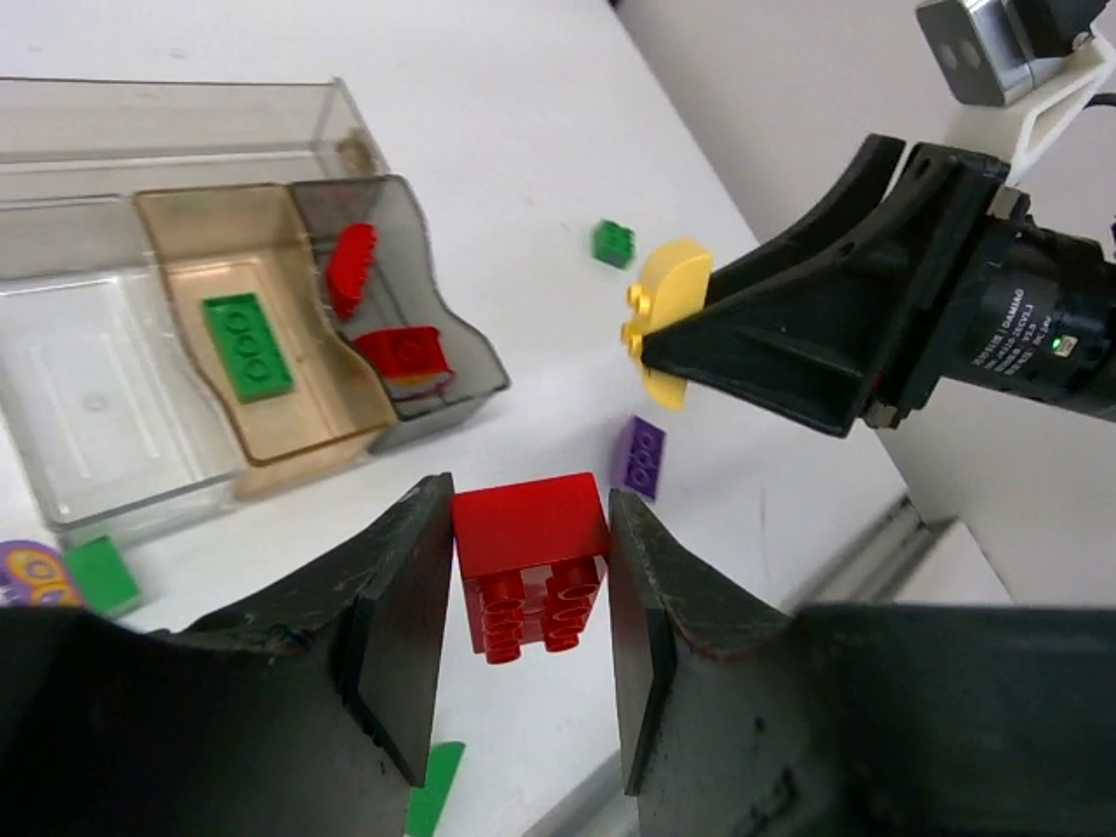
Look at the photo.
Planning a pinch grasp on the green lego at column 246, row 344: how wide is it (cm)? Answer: About 3.3 cm across.
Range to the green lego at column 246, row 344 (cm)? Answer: The green lego at column 246, row 344 sits about 40.0 cm away.
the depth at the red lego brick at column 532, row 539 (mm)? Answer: 140 mm, roughly.
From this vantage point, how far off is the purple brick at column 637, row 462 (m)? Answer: It's 0.506 m away.
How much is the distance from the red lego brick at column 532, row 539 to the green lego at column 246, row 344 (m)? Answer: About 0.323 m, straight-line.
